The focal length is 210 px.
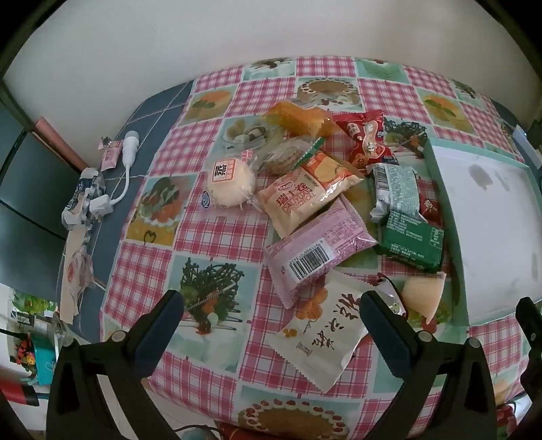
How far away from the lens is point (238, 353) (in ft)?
0.590

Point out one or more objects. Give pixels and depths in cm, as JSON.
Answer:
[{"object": "round bun wrapper", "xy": [231, 183], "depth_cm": 21.3}, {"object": "cream roll packet", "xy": [307, 198], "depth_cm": 20.0}, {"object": "pink packet", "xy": [318, 249], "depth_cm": 17.2}]

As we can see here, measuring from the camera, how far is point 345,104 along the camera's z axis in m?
0.276

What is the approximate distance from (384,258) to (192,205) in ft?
0.798

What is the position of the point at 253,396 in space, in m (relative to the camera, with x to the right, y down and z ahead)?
(-0.016, 0.157, 0.154)

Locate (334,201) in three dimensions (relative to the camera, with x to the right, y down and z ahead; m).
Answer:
(0.065, -0.032, 0.201)

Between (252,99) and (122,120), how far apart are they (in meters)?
0.676

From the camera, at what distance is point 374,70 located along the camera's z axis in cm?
28.9

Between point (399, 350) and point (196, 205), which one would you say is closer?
point (399, 350)

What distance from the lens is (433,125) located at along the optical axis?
228mm

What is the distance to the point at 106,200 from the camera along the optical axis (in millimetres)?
295

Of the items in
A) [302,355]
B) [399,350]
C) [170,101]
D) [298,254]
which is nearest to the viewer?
[399,350]

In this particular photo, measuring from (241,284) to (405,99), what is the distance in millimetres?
406

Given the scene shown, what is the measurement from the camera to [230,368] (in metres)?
0.173

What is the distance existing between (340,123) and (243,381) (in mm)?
302

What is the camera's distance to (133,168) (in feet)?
1.145

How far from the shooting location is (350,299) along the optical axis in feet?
0.468

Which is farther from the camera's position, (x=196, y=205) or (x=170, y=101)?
(x=170, y=101)
